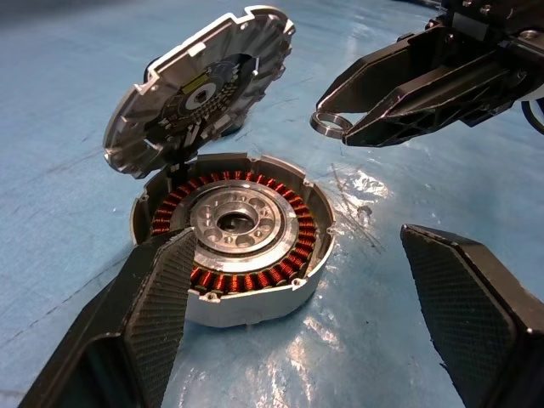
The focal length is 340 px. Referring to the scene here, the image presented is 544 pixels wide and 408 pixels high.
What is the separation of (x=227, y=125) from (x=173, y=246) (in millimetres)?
84

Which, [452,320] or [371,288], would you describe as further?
[371,288]

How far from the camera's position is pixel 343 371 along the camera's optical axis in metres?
0.129

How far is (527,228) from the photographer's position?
20.8 cm

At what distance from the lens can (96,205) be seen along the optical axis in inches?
6.74

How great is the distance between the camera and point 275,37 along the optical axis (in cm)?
11.7

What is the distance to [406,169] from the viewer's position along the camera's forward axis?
231 millimetres

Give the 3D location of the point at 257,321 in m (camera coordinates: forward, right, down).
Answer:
(0.129, -0.005, 0.045)

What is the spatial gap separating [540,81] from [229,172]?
0.138 metres

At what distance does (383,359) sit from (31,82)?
30.0 cm

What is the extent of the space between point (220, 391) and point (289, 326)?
0.120 ft

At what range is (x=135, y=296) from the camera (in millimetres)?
65

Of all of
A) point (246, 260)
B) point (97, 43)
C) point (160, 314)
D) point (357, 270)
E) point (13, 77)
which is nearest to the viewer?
point (160, 314)

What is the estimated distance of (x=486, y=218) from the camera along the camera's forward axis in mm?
208

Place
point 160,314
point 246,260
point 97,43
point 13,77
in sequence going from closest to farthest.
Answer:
point 160,314 → point 246,260 → point 13,77 → point 97,43

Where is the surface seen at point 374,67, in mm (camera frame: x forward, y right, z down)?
(148, 46, -62)

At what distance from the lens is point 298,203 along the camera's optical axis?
0.156m

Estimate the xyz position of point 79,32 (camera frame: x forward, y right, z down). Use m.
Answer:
(0.325, -0.189, -0.172)

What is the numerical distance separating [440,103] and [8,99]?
0.272 metres

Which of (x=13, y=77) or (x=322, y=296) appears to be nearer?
(x=322, y=296)

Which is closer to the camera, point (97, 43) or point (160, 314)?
point (160, 314)

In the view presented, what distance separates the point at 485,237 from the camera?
19.6cm

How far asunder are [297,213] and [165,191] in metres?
0.061
